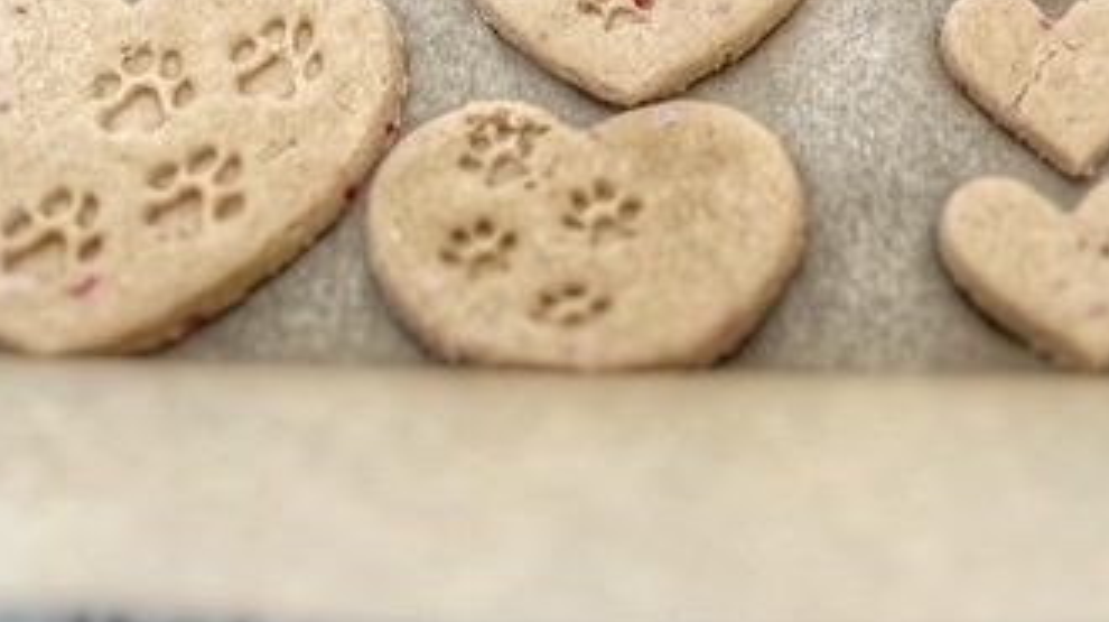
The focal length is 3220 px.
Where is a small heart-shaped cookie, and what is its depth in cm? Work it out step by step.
Position in the image: (586, 237)
Edges: (371, 240), (801, 230)
Size in pixels = √((801 - 371)² + (240 - 230)²) = 430 px
Actual size ≈ 6.2 cm
Depth = focal length · actual size / size in pixels = 3220 · 6.2 / 430 = 46.4 cm
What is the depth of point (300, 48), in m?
0.487
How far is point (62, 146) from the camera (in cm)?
47.6
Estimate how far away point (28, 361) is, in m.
0.452
